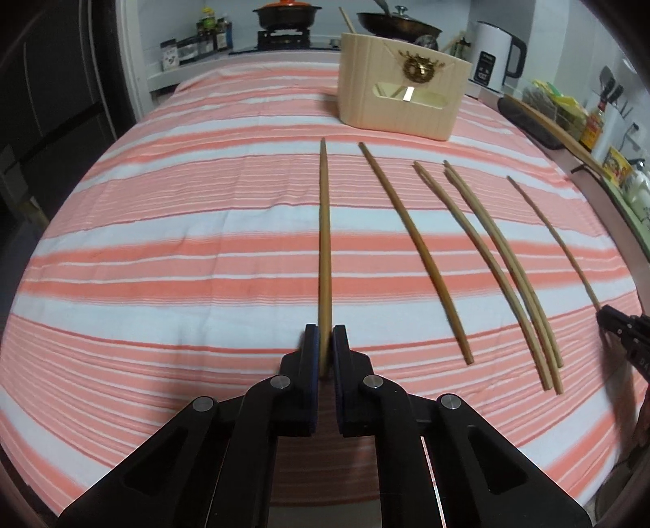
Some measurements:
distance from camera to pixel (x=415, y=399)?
Somewhere near 7.1cm.
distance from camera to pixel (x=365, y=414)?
Somewhere near 6.5cm.
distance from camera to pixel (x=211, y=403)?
Somewhere near 6.3cm.
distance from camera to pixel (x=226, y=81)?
Somewhere near 44.5cm.
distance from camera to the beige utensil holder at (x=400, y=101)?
Somewhere near 24.3cm.
